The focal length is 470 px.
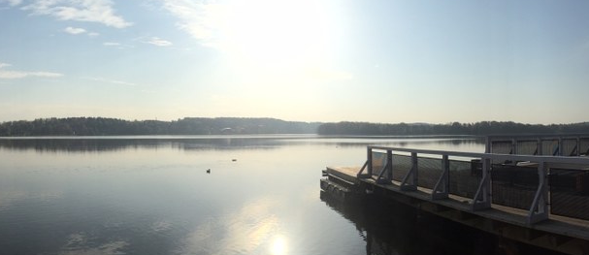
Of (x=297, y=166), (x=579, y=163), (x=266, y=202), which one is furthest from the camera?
(x=297, y=166)

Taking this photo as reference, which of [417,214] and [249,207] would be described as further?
[249,207]

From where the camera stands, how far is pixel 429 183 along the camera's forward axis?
1438cm

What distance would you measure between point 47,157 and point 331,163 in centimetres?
3403

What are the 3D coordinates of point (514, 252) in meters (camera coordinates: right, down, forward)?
(4.77, 2.74, 10.93)

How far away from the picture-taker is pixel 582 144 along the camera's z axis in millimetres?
23924

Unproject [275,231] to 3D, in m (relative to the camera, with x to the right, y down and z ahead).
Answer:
(-0.72, 3.70, 16.88)

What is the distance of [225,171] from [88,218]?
22.0 meters

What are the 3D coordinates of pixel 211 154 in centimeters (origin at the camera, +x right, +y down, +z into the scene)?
(-1136, 370, 6337)

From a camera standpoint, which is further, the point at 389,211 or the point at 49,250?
the point at 389,211

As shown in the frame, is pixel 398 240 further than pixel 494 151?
No

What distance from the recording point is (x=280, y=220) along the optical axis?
18903 mm

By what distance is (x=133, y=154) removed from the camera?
2415 inches

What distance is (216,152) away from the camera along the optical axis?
225ft

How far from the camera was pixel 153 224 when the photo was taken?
56.5 ft

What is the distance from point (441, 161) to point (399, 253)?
9.62 ft

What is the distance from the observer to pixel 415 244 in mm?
14877

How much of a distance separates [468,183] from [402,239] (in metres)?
3.85

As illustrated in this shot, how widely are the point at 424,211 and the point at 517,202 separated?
4.46 meters

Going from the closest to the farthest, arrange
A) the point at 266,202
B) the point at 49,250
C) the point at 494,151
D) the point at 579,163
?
the point at 579,163
the point at 49,250
the point at 494,151
the point at 266,202

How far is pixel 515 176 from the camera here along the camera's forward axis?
1096cm

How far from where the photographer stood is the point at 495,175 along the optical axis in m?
11.5

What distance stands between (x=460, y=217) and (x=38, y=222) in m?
14.7
